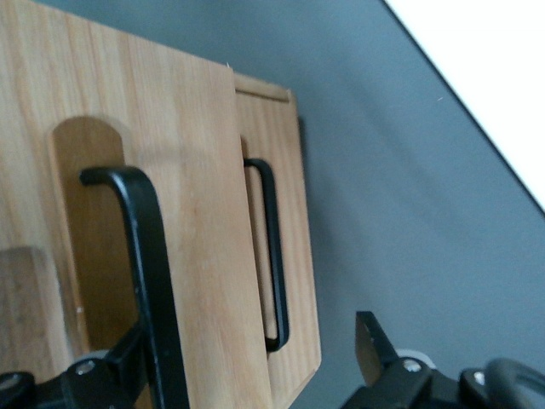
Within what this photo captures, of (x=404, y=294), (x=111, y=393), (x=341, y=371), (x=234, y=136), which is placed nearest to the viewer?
(x=111, y=393)

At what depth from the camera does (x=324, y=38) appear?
0.355 metres

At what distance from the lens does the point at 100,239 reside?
142mm

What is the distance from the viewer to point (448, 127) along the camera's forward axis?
305mm

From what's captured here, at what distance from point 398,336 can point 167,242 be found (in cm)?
29.9

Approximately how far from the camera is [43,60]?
0.431 ft

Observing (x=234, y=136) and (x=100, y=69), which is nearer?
(x=100, y=69)

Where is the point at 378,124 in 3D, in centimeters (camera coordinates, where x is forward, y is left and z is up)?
(33.9, -10.6, 8.3)

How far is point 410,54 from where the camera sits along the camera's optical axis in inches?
12.32

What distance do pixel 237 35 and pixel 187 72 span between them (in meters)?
0.263

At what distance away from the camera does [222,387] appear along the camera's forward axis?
190 millimetres

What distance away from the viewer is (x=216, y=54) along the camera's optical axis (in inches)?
17.16

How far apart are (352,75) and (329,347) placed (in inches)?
12.68

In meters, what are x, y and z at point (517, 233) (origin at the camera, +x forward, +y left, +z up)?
(0.289, -0.214, -0.026)

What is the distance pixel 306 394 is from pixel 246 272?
315 mm

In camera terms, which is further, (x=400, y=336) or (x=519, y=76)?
(x=400, y=336)

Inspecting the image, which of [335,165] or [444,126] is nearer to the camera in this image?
[444,126]

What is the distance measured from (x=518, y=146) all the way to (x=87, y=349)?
1.110 feet

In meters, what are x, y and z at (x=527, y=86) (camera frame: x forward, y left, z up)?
(0.269, -0.208, 0.098)

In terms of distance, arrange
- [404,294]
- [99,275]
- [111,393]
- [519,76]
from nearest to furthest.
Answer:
[111,393], [99,275], [519,76], [404,294]

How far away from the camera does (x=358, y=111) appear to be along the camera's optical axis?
34.8cm

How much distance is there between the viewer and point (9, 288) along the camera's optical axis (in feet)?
0.404

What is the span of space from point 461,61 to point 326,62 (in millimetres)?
133
